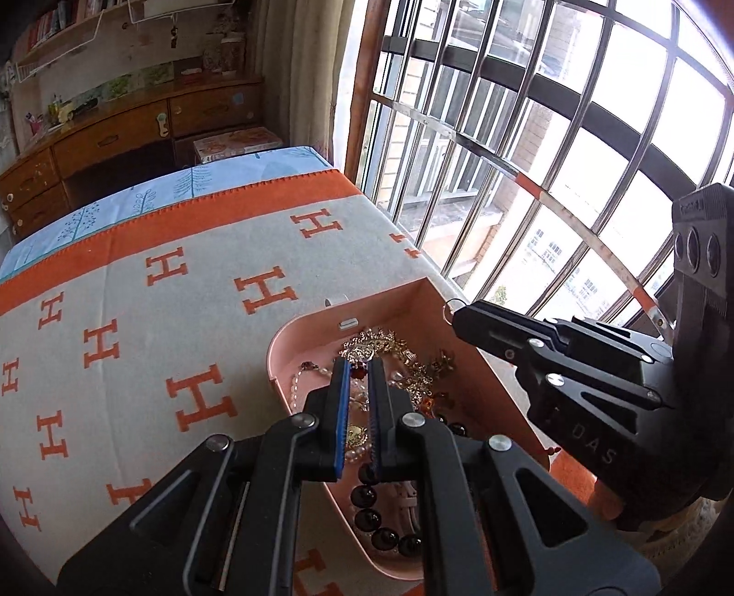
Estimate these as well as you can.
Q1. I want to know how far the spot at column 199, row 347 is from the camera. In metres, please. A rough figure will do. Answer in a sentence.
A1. The estimated depth of the spot at column 199, row 347 from the camera is 0.19 metres.

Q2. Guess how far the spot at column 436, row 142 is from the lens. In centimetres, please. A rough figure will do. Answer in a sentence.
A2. The camera sees the spot at column 436, row 142 at a depth of 63 centimetres.

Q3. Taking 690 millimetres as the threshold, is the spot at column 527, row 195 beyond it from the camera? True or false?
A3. False

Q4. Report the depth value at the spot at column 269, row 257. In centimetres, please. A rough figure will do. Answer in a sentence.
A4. The spot at column 269, row 257 has a depth from the camera of 27 centimetres.

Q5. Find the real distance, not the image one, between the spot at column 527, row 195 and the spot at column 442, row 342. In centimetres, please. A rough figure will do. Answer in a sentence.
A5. The vector from the spot at column 527, row 195 to the spot at column 442, row 342 has a length of 41 centimetres.

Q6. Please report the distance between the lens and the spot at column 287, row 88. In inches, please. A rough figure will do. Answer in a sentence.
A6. The camera is separated from the spot at column 287, row 88 by 27 inches.

